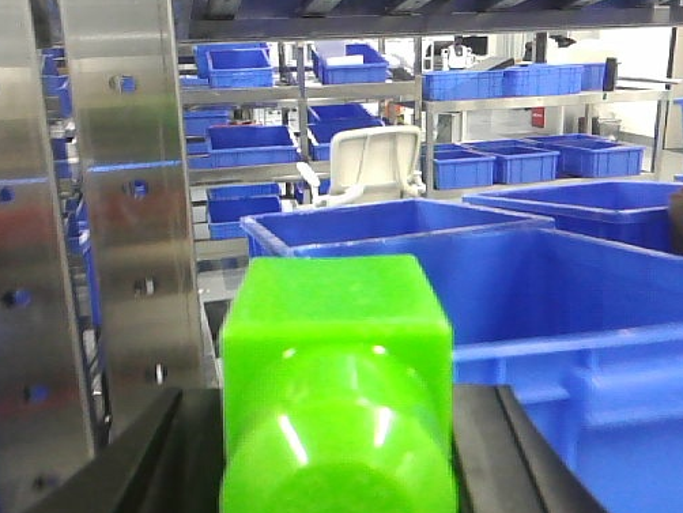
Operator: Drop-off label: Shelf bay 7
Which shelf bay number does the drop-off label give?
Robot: Bay 7
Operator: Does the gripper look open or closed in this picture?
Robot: It's hard to tell, because a bright green object in front covers the space between the dark gripper parts.
Operator: depth of the spot at (670, 445)
Robot: Close to 13.3 in.
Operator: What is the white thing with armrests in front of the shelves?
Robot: It looks like a white chair, seen by its backrest and an armrest.
Operator: I'm wondering how far the spot at (248, 310) is from the bright green block seen at (335, 487).
Robot: approx 1.1 in
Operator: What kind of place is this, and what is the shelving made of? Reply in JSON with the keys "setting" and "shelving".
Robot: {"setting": "indoor storage or workshop area", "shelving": "metal"}
Operator: farther from camera: the spot at (25, 162) or the bright green block seen at (335, 487)?
Robot: The spot at (25, 162) is farther.
